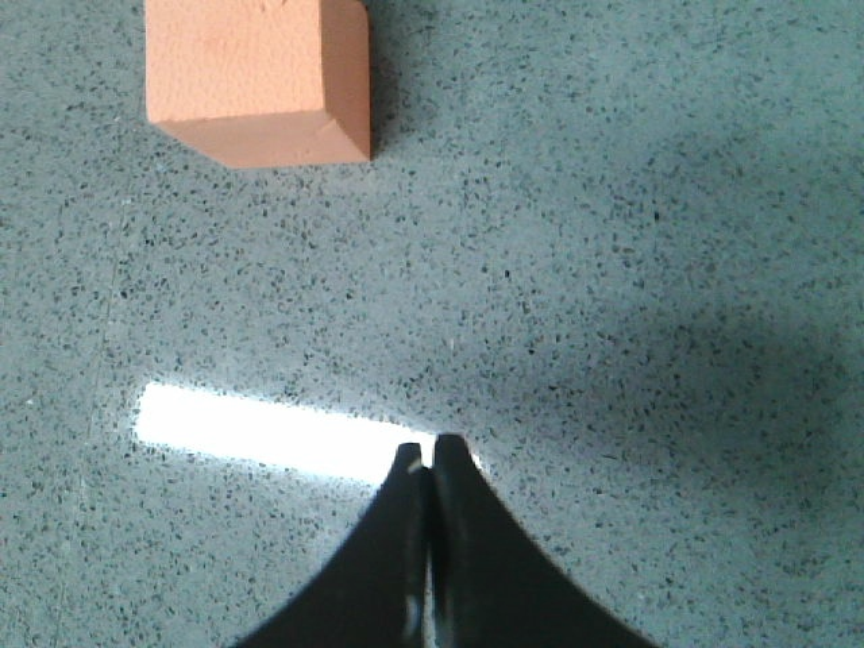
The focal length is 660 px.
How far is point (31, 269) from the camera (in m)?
0.289
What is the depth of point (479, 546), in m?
0.079
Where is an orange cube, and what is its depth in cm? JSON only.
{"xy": [259, 81], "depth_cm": 21.3}
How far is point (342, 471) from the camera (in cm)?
26.5
